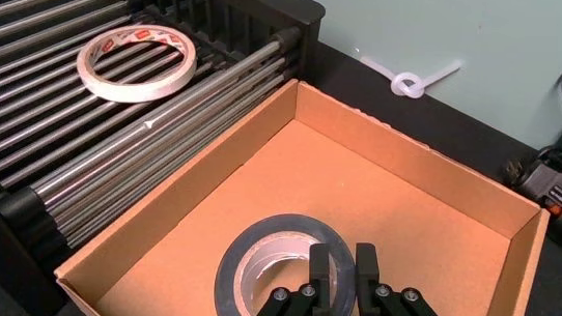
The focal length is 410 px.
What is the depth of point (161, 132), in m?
0.23
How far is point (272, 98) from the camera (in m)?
0.30
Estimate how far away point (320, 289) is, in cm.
15.7
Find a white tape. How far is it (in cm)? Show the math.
Pixel: (123, 93)
Edge pixels: (78, 71), (195, 56)
Span in the image = sqrt((195 - 78)**2 + (71 - 56)**2) = 118 px
True span ~ 9.0 cm
Depth = focal length * true span / span in the image = 410 * 9.0 / 118 = 31.3 cm
